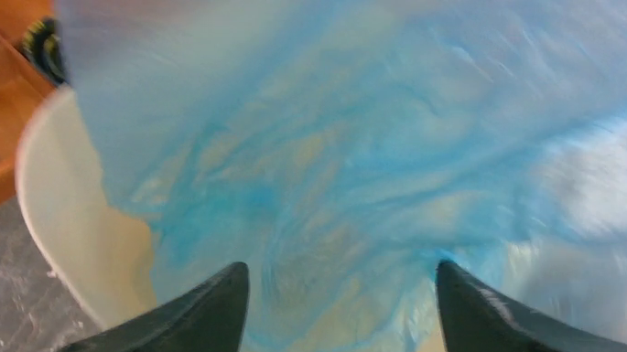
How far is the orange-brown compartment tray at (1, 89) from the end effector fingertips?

I'd put it at 15.7 inches.

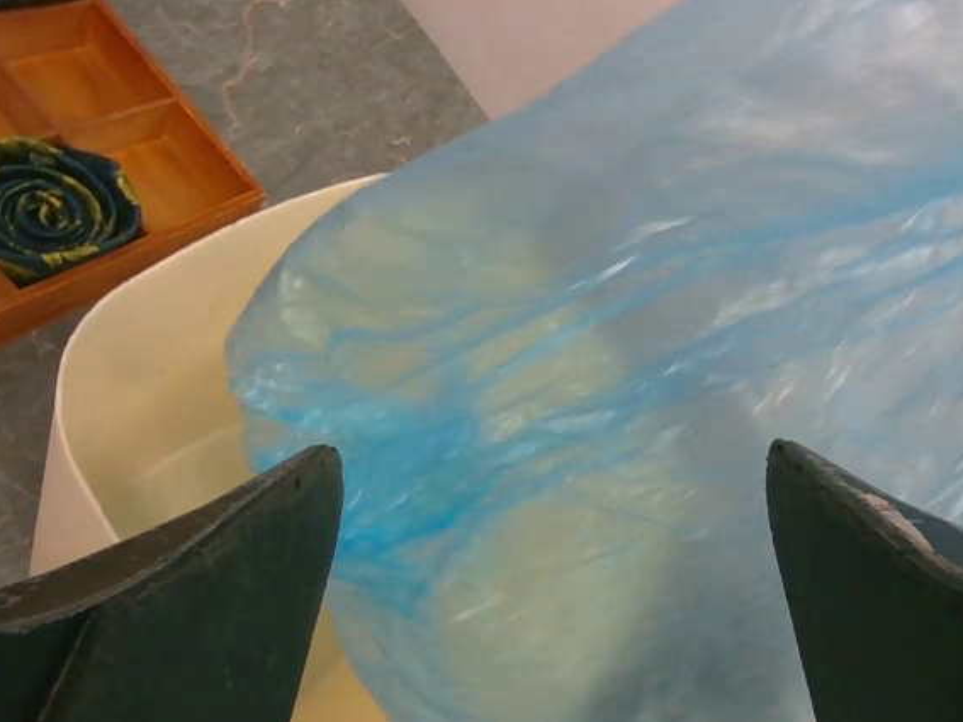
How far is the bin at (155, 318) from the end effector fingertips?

I'd put it at 6.7 inches.

